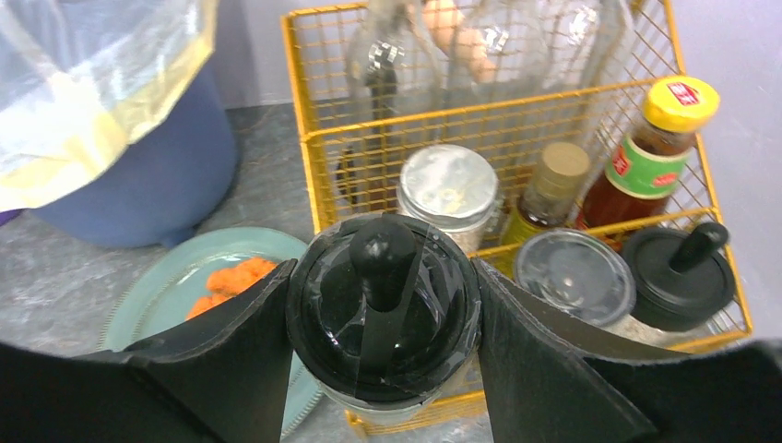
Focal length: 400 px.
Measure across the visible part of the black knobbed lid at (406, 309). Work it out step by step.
True span ≈ 5.7 cm
Edges: (287, 302), (479, 314)
Span in the image = √((479 − 287)² + (314 − 302)²) = 192 px
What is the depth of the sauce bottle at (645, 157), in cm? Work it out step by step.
True span ≈ 3.9 cm
Edges: (621, 142), (678, 177)
Span in the image = √((678 − 621)² + (177 − 142)²) = 67 px
Depth = focal length × true span ÷ span in the image = 400 × 3.9 ÷ 67 = 23.3 cm
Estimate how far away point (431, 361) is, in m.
0.110
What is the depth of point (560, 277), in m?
0.213
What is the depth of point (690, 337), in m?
0.249
